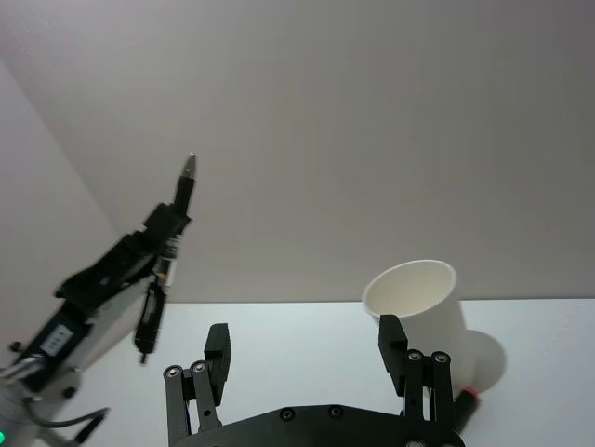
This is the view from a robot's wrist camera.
Does pixel (406, 23) fall at a range of less than 75cm from the camera?
(a) No
(b) Yes
Answer:
b
Could you tell me how far apart pixel (522, 136) and the pen holder at (418, 298) really are?
(a) 13.0cm
(b) 18.6cm
(c) 9.1cm
Answer:
b
What is the distance between the camera and the pen holder at (418, 298)?
(a) 38.8cm
(b) 27.3cm
(c) 19.2cm
(d) 55.1cm
Answer:
a
Does the camera see pixel (522, 136) from a shorter distance than pixel (156, 33)?
(a) Yes
(b) No
Answer:
a
